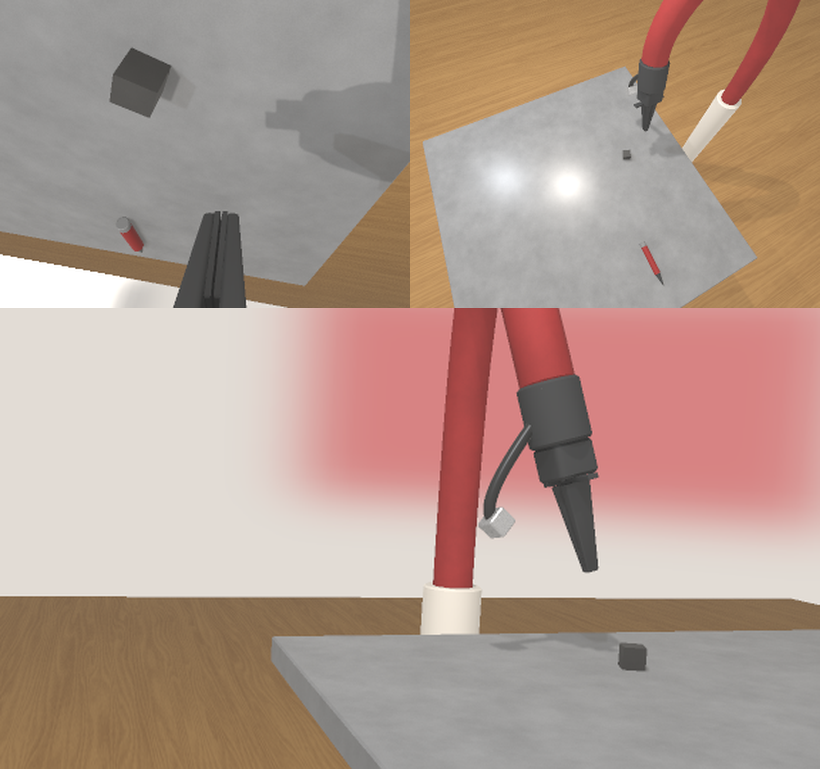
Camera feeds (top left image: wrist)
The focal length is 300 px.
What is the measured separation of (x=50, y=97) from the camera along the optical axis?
0.24 metres

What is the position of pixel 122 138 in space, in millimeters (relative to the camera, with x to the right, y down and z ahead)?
(-65, -14, 258)

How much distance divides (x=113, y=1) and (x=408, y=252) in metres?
2.35

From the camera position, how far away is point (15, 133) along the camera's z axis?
0.29 meters

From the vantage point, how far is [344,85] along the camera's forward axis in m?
0.16

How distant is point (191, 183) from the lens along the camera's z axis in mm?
296

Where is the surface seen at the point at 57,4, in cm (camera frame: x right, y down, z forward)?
(-7.6, -7.9, 16.6)

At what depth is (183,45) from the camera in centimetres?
16.5

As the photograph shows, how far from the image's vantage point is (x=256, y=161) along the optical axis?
238mm

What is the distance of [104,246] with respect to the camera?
0.56 meters

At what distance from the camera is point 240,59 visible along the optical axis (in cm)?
16.2

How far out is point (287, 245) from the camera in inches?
14.69

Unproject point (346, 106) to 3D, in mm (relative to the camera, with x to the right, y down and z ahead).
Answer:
(86, -29, 169)
